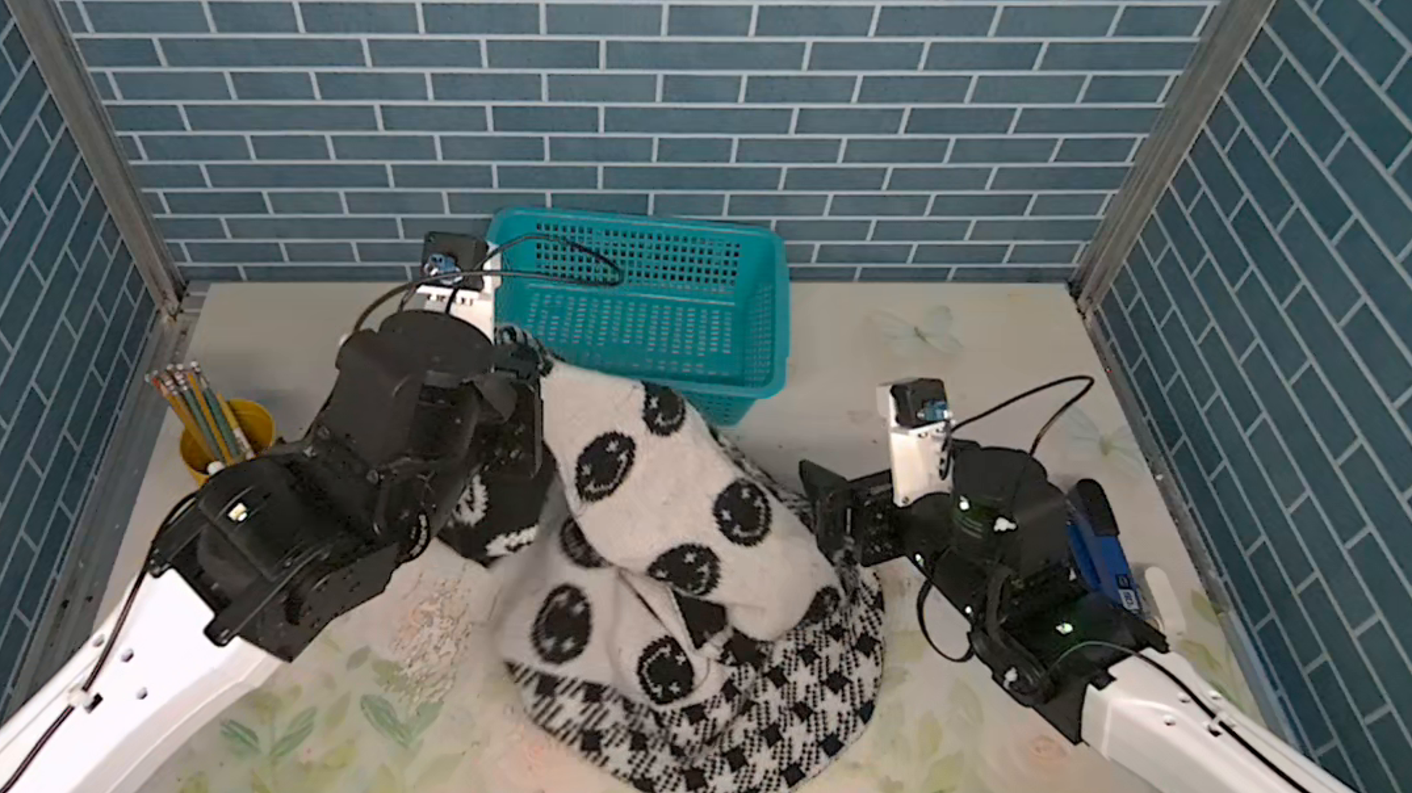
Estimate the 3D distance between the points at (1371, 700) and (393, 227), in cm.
108.9
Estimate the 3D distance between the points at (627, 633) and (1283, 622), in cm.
64.1
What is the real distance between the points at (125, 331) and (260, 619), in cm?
88.7
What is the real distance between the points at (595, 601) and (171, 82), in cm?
71.7
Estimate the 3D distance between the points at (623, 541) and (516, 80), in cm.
52.7
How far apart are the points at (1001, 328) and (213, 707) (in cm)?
106.1
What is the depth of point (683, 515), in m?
0.820
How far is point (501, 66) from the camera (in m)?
1.026
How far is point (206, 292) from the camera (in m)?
1.224
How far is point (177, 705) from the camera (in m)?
0.412
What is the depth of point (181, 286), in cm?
125.1
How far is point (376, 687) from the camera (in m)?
0.902
